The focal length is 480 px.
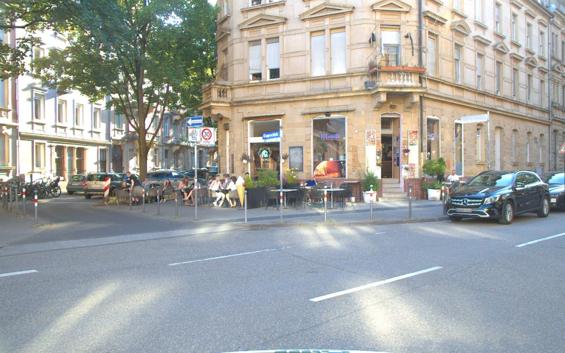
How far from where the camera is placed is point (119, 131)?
150ft

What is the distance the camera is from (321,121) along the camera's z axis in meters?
24.3

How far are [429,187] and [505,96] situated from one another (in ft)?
39.8

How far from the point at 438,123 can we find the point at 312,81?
6667 millimetres

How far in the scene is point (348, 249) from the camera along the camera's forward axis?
31.2 feet

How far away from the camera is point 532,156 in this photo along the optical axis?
33677 mm

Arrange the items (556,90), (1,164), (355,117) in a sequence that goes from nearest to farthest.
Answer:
(355,117), (1,164), (556,90)

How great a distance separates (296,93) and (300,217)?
8.60 metres

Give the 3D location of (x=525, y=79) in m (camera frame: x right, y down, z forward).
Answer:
(16.36, -6.13, 32.59)

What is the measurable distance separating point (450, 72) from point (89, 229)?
18.7 metres

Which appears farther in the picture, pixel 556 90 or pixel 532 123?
pixel 556 90

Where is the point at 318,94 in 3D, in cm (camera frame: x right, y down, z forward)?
(148, -351, 2214)

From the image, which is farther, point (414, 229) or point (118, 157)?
point (118, 157)

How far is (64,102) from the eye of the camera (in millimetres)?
37380

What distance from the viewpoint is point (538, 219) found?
14.5m

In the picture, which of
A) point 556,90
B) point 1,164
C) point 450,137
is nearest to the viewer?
point 450,137

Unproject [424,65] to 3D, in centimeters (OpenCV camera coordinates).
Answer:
(591, -443, 2047)

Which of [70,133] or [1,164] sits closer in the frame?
[1,164]

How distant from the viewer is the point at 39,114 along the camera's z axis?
114 feet

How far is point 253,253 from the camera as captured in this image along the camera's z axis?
9.37 meters

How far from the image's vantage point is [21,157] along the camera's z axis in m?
32.4

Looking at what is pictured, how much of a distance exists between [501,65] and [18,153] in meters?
32.0

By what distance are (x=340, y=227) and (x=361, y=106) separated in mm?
9112
